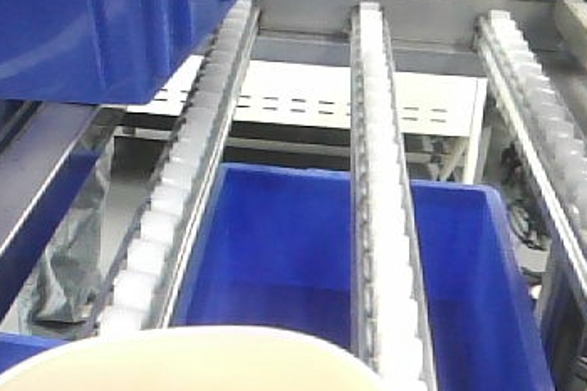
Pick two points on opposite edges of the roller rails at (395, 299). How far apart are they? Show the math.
True size ~ 4.0 cm
Endpoints: (353, 305), (425, 296)
Apparent size = sqrt((425 - 353)**2 + (305 - 296)**2) = 73 px
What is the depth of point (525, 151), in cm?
69.9
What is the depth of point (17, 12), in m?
0.560
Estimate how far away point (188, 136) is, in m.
0.643
